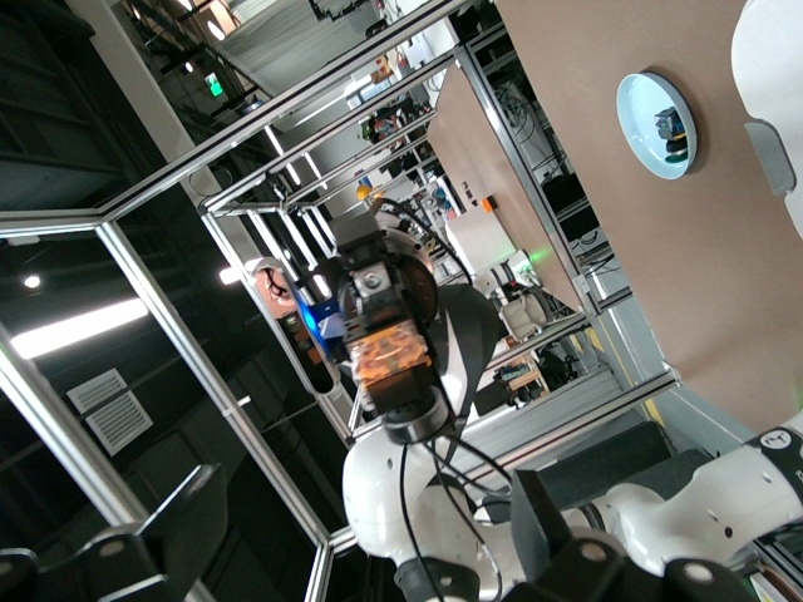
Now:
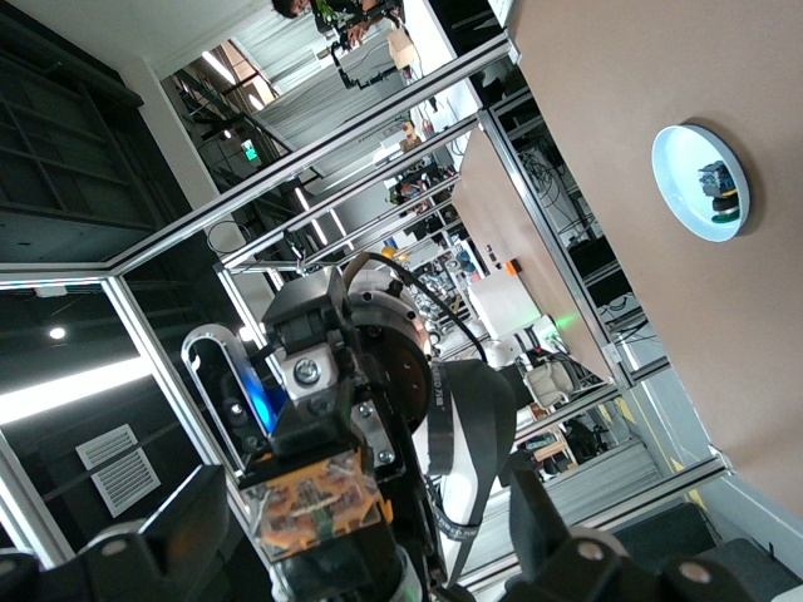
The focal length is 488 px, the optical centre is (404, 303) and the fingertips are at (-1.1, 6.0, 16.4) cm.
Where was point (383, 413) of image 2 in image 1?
[408, 312]
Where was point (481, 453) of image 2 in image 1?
[470, 356]
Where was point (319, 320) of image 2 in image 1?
[374, 247]
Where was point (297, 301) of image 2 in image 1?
[360, 234]
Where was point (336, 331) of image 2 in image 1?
[384, 254]
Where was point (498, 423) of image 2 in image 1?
[484, 332]
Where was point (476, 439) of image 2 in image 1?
[466, 345]
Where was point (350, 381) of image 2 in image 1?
[398, 286]
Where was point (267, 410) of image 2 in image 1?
[313, 320]
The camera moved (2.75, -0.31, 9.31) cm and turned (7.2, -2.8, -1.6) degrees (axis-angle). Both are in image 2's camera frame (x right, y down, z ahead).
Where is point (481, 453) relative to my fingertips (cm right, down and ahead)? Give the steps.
In image 1: (470, 356)
Lens distortion: small
Without the rotation = (470, 356) rotated by (-7.2, 2.8, 1.6) degrees = (494, 422)
Disparity in y = 422 - 453 = -31 px
Pixels from centre = 422 - 303 = 119 px
Depth = (focal length * move down - pixels from centre * move ahead) / disparity = (488 * (-0.31) - 119 * 9.31) / (-31) = (-151.28 - 1107.89) / (-31) = -1259.17 / (-31) = 40.6 cm
Right of the camera = (x - centre x) * depth / focal length = (481 - 404) * 40.6 / 488 = 6.4 cm
Down from the camera = (y - centre y) * depth / focal length = (453 - 303) * 40.6 / 488 = 12.5 cm
Offset = (right, down, depth) - fingertips = (6.4, 12.5, 40.6) - (-1.1, 6.0, 16.4) = (7.5, 6.5, 24.2) cm
Would closing now pinch that exact spot? no
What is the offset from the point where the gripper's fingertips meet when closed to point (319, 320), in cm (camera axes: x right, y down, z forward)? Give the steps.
In image 1: (374, 247)
Lens distortion: small
Without the rotation = (374, 247) rotated by (-7.2, 2.8, 1.6) degrees = (399, 308)
Disparity in x = 399 - 319 = 80 px
Pixels from centre = 399 - 404 = -5 px
Depth = (focal length * move right - pixels from centre * move ahead) / disparity = (488 * 2.75 - (-5) * 9.31) / 80 = (1342 - (-46.55)) / 80 = 1388.55 / 80 = 17.4 cm
Right of the camera = (x - centre x) * depth / focal length = (319 - 404) * 17.4 / 488 = -3.0 cm
Down from the camera = (y - centre y) * depth / focal length = (320 - 303) * 17.4 / 488 = 0.6 cm
Offset = (right, down, depth) - fingertips = (-3.0, 0.6, 17.4) - (-1.1, 6.0, 16.4) = (-1.9, -5.4, 1.0) cm
Would closing now pinch that exact spot? no
